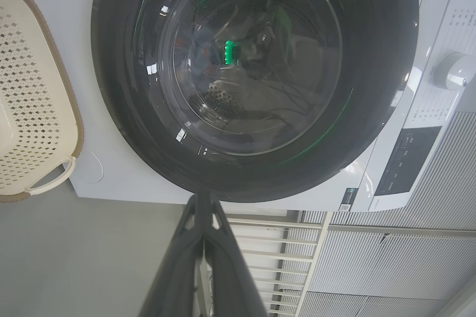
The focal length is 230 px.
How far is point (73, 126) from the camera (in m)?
0.436
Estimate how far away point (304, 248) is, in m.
1.546
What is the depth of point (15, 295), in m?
0.419
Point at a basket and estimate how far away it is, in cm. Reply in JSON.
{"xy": [53, 105], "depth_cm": 41.9}
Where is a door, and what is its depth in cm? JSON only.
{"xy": [127, 114], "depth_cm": 38.6}
